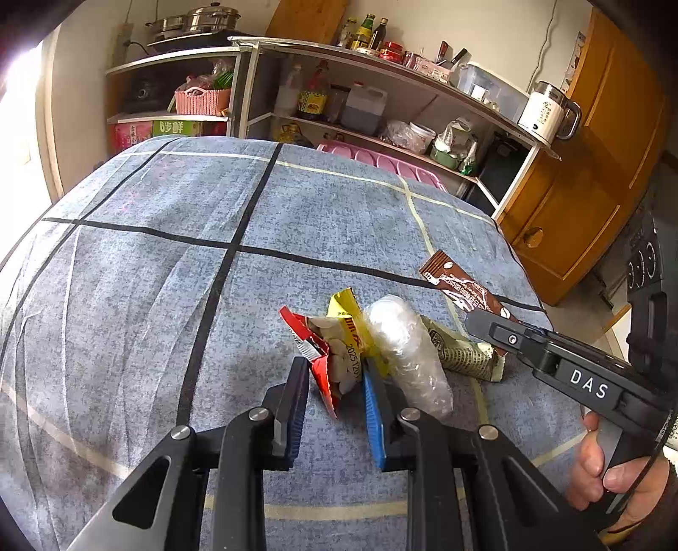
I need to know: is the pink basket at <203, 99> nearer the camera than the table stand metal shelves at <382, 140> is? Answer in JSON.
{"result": true}
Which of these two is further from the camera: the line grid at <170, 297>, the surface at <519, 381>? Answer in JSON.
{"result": "surface at <519, 381>"}
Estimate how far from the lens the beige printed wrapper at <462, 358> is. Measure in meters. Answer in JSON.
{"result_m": 0.144}
